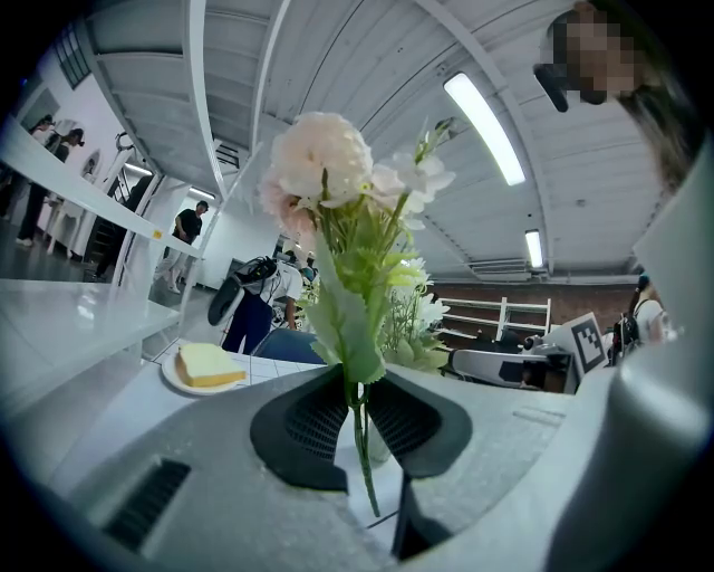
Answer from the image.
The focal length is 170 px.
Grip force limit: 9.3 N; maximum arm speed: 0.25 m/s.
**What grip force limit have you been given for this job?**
The grip force limit is 9.3 N.

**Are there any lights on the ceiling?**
Yes, there are.

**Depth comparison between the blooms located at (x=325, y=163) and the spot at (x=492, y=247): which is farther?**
spot at (x=492, y=247)

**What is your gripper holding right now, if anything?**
It is holding the stems of a bunch of pale flowers with green leaves.

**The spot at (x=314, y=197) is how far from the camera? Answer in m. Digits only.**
0.08

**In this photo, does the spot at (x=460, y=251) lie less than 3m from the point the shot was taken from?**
No

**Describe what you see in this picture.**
In a wide fisheye view of a bright indoor space, a gripper is in front of a white table with a slice of bread on a plate, pale flowers with green leaves stand upright between its dark jaws, and several people are in the background.

